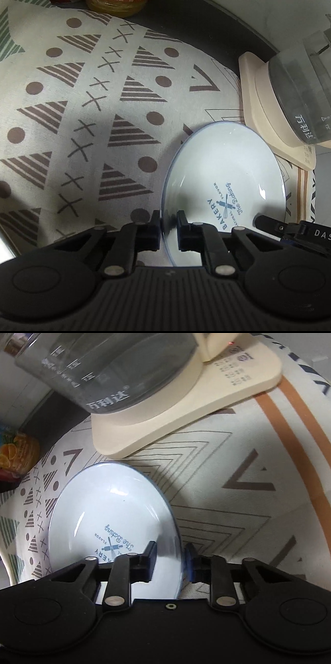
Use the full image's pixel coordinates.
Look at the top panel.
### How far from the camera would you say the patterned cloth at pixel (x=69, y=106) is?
0.139 m or so.

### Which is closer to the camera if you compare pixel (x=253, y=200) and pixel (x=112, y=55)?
That's pixel (x=112, y=55).

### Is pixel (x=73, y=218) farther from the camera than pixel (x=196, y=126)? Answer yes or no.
no

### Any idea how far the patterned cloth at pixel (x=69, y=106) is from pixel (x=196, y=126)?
Around 0.123 m, point to point.

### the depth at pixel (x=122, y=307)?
0.041 m, roughly.

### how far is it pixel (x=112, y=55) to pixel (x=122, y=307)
Around 0.197 m, point to point.

